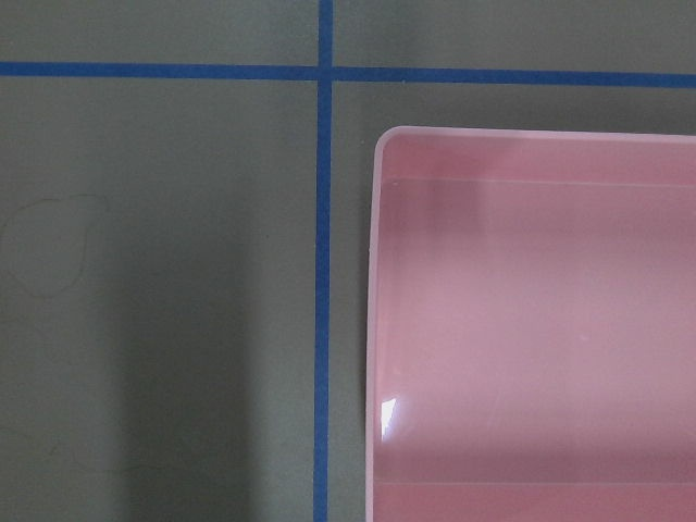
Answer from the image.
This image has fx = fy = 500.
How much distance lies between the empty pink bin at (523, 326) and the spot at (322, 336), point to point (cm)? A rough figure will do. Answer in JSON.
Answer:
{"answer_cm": 14}
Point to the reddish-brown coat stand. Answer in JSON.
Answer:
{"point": null}
